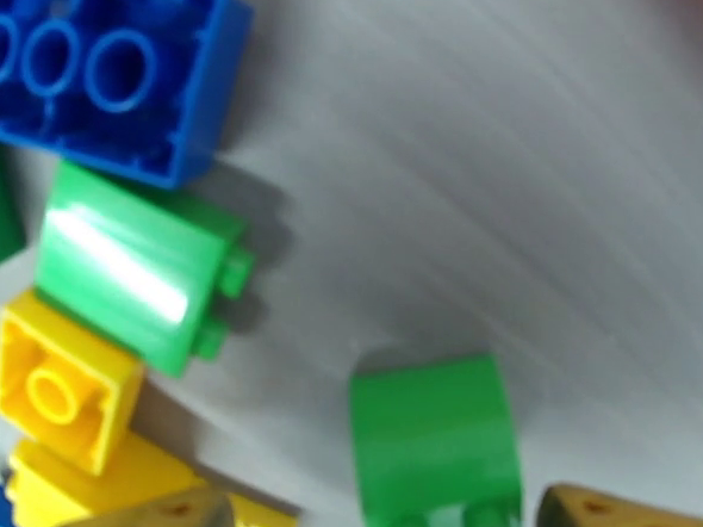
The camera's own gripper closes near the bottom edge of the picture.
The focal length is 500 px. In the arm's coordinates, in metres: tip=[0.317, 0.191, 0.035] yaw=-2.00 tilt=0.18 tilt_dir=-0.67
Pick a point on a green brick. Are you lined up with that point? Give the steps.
Green brick: pixel (433, 438)
Where the gripper would land: (404, 514)
Error right in the picture: about 0.006 m
Error up in the picture: about 0.016 m
Picture right, in the arm's axes = (cos(yaw), sin(yaw)) = (cos(-2.00), sin(-2.00)) = (-0.416, -0.909)
Picture up, in the arm's axes = (-sin(yaw), cos(yaw)) = (0.909, -0.416)
Move = error right * picture right + error up * picture up = 0.006 * (-0.416, -0.909) + 0.016 * (0.909, -0.416) = (0.012, -0.012) m
Goal = tip + move = (0.317, 0.191) + (0.012, -0.012) = (0.329, 0.179) m
Distance to move = sqrt(0.012^2 + (-0.012)^2) = 0.017 m
Lined up (within 0.02 m)? 0.017 < 0.02, so yes
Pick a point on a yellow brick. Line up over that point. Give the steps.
Yellow brick: pixel (66, 385)
Where the gripper would land: (404, 514)
Error right in the picture: about -0.069 m
Error up in the picture: about 0.026 m
Picture right, in the arm's axes = (cos(yaw), sin(yaw)) = (cos(-2.00), sin(-2.00)) = (-0.416, -0.909)
Picture up, in the arm's axes = (-sin(yaw), cos(yaw)) = (0.909, -0.416)
Move = error right * picture right + error up * picture up = -0.069 * (-0.416, -0.909) + 0.026 * (0.909, -0.416) = (0.052, 0.052) m
Goal = tip + move = (0.317, 0.191) + (0.052, 0.052) = (0.369, 0.243) m
Distance to move = sqrt(0.052^2 + 0.052^2) = 0.074 m
Lined up to begin with (within 0.02 m)? 0.074 >= 0.02, so no
